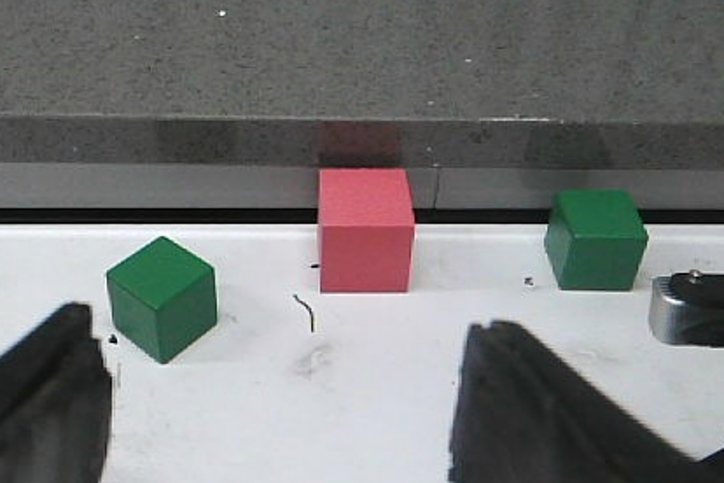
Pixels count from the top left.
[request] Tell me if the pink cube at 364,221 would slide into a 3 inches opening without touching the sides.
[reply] yes
